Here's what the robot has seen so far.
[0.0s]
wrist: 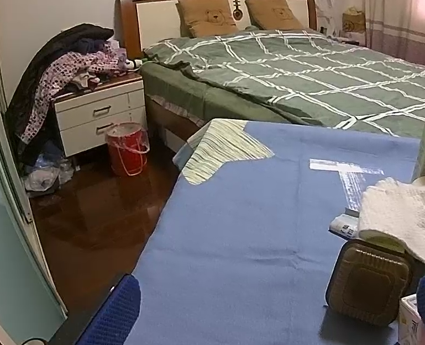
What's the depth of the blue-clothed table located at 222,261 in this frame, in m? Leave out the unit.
0.35

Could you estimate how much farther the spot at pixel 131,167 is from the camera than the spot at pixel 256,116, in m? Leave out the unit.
0.65

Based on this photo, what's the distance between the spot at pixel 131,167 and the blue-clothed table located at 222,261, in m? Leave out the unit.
1.71

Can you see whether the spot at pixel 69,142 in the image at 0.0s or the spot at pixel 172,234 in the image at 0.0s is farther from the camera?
spot at pixel 69,142 in the image at 0.0s

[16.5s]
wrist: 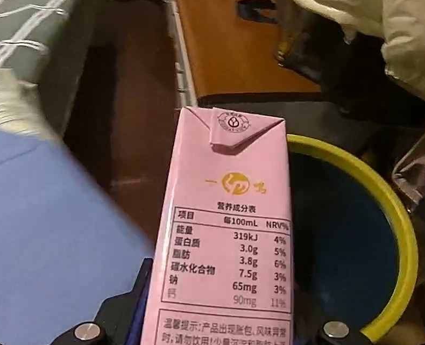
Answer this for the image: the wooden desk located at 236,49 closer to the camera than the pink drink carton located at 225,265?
no

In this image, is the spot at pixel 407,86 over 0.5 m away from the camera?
no

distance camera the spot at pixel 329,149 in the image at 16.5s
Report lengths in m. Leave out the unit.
0.34

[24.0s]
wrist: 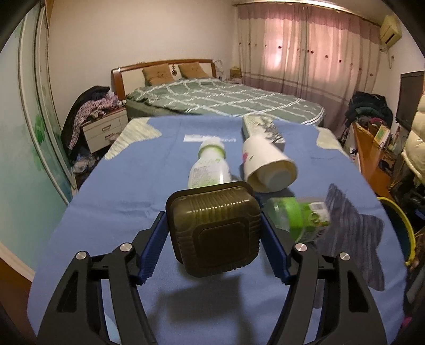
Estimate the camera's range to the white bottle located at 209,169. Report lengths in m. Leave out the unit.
0.17

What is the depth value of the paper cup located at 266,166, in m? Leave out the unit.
0.20

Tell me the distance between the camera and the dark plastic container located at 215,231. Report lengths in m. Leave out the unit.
0.09

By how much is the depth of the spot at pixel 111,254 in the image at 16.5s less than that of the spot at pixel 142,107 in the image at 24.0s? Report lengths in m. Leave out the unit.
1.31

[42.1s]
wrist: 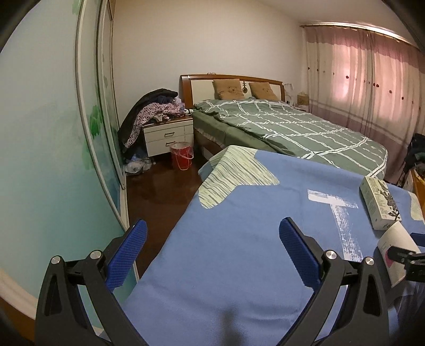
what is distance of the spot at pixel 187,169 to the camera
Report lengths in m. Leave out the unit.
1.84

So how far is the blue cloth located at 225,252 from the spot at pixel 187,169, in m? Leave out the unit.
1.69

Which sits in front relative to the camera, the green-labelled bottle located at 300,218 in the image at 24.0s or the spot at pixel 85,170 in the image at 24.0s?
green-labelled bottle located at 300,218 in the image at 24.0s

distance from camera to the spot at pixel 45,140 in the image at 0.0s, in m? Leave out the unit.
1.90

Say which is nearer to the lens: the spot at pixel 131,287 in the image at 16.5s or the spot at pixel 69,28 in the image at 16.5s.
spot at pixel 131,287 in the image at 16.5s

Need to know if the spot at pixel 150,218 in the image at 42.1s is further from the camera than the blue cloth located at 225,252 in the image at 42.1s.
yes

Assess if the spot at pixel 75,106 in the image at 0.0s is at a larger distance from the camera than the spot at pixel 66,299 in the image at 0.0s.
yes

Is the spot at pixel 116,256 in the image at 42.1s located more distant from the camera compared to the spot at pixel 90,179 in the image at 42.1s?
no

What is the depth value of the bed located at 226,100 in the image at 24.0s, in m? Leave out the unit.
1.49

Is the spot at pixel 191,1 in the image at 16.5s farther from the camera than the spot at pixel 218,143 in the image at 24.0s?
yes

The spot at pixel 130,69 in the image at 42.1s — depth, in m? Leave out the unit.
1.54

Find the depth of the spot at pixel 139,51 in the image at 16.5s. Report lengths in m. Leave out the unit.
2.07

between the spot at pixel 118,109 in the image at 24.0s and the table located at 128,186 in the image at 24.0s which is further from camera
spot at pixel 118,109 in the image at 24.0s

